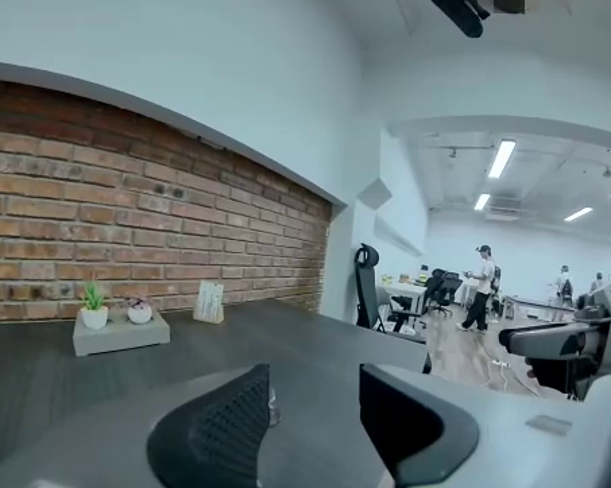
Input: Camera-to-spot at <467, 349> range, in m? Round it.
Output: approx. 2.0 m
Input: How far back from the lens is the spot at <236, 210>, in m? Round it.
Output: approx. 0.9 m
Input: Range to the spot at <444, 123>, in m? Round it.
Output: approx. 1.2 m
Input: I want to know how far the spot at <486, 143> is from the spot at <467, 349>. [m] Round it.
Output: approx. 2.9 m
Input: distance camera the spot at <495, 190>
[m] Round it.
Output: approx. 3.3 m
Input: Camera-to-spot at <367, 189> range, in m? Round it.
Output: approx. 1.4 m
Input: Length of the straight line joining the spot at <441, 216> and the spot at <236, 210>, in m? Round it.
Output: approx. 4.9 m
Input: Can you measure the spot at <367, 189> to the spot at <444, 123>, in m? Round it.
Output: approx. 0.8 m
